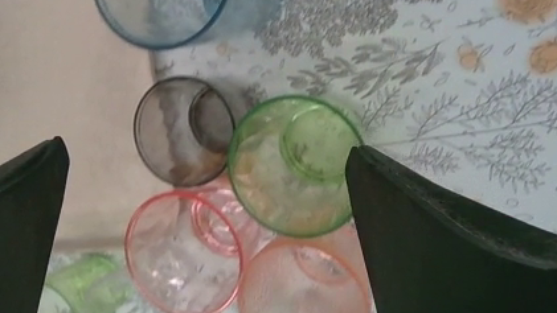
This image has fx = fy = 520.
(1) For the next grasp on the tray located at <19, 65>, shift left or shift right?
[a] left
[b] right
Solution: a
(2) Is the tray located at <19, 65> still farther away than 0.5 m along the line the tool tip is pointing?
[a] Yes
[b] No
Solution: b
